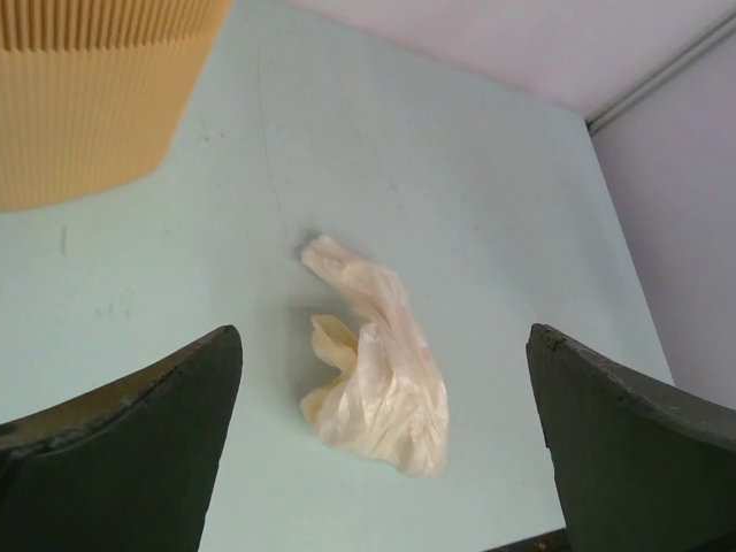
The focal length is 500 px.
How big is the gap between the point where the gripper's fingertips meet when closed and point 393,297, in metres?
0.338

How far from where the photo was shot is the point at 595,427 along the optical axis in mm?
100

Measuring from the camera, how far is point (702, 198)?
83.1cm

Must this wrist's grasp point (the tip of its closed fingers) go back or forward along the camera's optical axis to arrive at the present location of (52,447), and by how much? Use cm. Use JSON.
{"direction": "back", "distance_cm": 8.2}

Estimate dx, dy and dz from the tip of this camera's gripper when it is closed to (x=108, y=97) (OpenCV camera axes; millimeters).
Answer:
(-180, -139, 190)

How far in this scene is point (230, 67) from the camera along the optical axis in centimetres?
58.9

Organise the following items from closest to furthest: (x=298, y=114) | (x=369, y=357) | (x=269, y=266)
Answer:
(x=369, y=357), (x=269, y=266), (x=298, y=114)

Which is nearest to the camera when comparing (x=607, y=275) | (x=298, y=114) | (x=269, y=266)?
(x=269, y=266)

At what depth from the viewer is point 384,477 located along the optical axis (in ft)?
1.599

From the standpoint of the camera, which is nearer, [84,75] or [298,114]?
[84,75]

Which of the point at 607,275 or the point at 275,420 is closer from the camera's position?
the point at 275,420

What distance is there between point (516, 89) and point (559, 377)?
0.874 metres

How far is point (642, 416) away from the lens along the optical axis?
0.081 meters

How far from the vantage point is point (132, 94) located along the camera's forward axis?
353 mm

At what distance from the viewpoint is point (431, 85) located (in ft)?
2.508

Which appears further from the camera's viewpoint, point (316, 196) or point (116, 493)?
point (316, 196)

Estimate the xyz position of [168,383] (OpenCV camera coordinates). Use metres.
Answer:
(-0.040, 0.022, 0.102)

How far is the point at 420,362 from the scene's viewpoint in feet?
1.438

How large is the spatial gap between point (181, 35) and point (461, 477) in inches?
19.00

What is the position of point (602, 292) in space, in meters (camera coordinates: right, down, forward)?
(0.377, 0.027, 0.779)

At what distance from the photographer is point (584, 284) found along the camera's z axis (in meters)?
0.765

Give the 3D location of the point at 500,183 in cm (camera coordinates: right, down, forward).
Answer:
(20.6, -14.3, 75.6)

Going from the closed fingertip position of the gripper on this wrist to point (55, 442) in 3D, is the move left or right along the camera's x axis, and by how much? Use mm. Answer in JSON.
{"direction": "left", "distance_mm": 48}

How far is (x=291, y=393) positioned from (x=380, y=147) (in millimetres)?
350

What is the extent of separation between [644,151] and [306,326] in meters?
0.784

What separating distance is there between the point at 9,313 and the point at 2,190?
0.313ft

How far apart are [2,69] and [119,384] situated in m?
0.272
